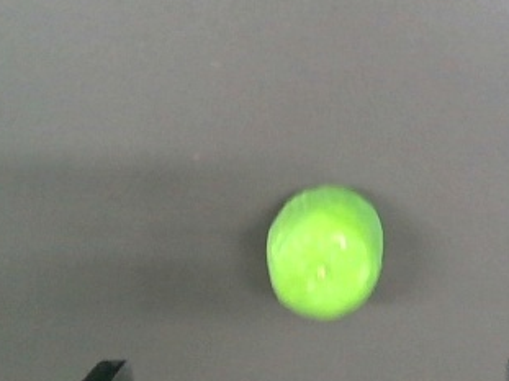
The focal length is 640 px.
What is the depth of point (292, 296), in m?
0.36
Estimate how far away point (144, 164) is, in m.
0.42
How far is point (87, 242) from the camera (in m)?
0.44
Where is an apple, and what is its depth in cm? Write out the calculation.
Pixel: (326, 252)
Endpoints: (324, 185), (324, 319)
Span in pixels = 319 - 185 = 134 px
Real span ≈ 8.0 cm
Depth = focal length · real span / span in pixels = 640 · 8.0 / 134 = 38.2 cm
